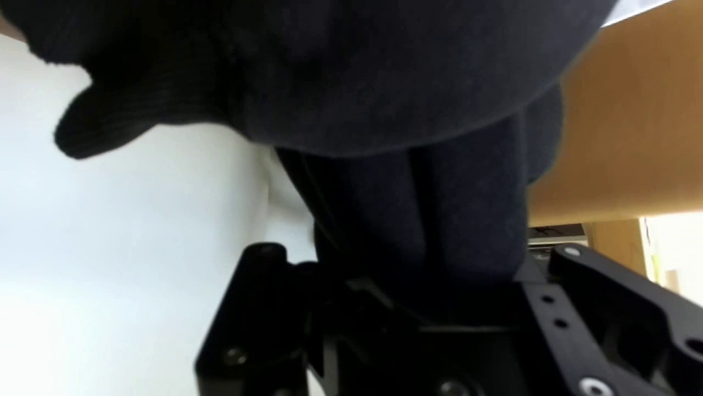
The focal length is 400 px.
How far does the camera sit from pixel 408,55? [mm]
62 mm
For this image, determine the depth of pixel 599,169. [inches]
13.2 in
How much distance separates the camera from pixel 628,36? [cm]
30.5 cm
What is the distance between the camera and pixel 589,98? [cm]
32.8 cm
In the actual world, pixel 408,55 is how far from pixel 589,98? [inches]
12.9 in
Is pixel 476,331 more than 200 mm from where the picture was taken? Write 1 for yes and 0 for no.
0
